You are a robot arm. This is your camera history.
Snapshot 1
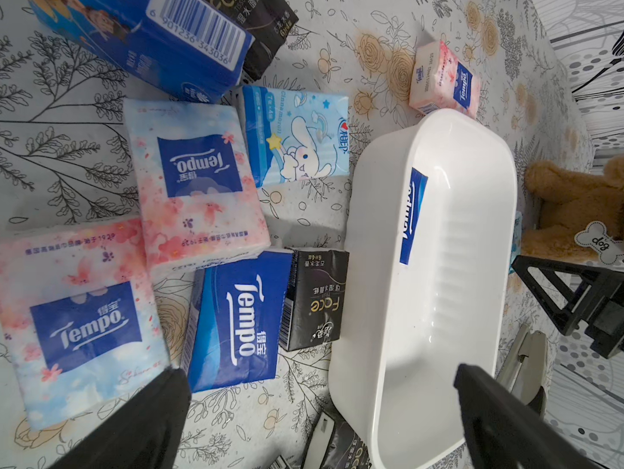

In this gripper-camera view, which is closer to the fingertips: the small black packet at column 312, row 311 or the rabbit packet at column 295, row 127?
small black packet
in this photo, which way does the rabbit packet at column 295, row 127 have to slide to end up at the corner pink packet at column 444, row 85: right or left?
right
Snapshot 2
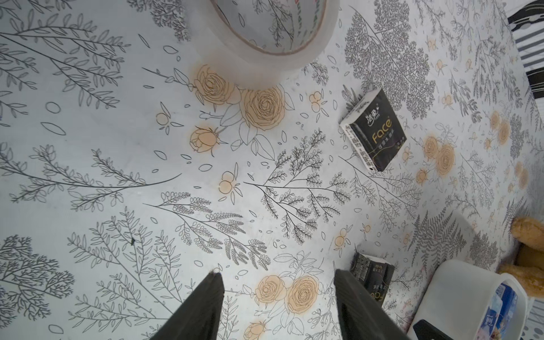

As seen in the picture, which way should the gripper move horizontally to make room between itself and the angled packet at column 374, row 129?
left
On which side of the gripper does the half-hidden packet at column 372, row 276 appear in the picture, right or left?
right
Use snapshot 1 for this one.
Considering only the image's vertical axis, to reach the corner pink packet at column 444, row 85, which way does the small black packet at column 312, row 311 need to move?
up
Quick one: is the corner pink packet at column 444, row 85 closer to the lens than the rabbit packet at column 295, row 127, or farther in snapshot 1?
farther
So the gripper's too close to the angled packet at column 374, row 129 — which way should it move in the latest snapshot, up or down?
down
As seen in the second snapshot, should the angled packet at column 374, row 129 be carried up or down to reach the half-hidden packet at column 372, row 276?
down
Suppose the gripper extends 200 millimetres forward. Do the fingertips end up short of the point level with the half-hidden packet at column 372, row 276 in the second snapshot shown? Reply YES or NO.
NO
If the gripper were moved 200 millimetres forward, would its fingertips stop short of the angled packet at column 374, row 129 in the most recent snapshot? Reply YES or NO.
NO
